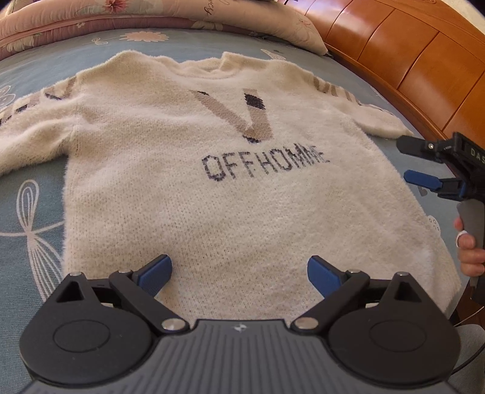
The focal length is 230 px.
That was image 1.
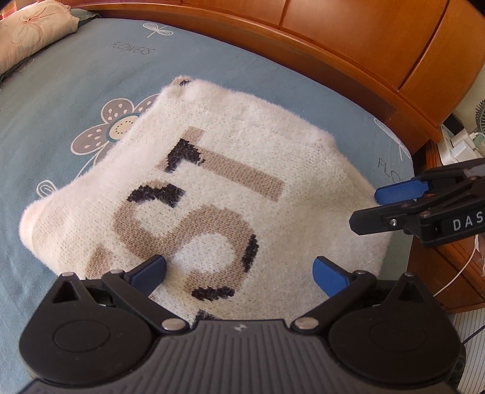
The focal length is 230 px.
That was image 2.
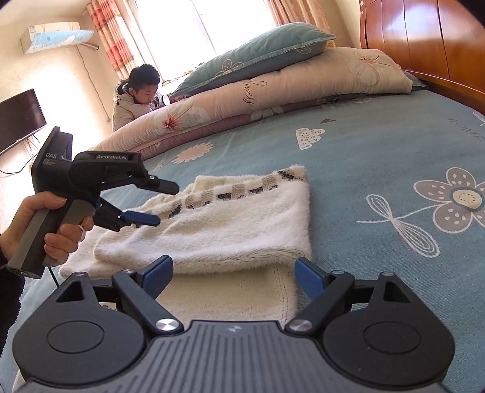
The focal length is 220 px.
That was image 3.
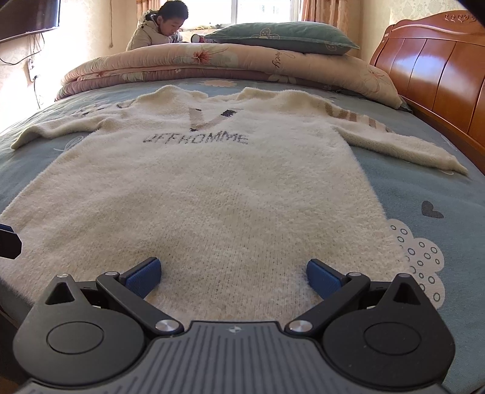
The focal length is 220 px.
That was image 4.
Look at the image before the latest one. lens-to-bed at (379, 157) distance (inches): 12
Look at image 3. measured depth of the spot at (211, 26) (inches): 72
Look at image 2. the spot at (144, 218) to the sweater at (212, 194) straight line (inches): 2
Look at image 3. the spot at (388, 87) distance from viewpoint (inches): 21
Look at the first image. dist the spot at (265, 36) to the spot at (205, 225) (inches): 36
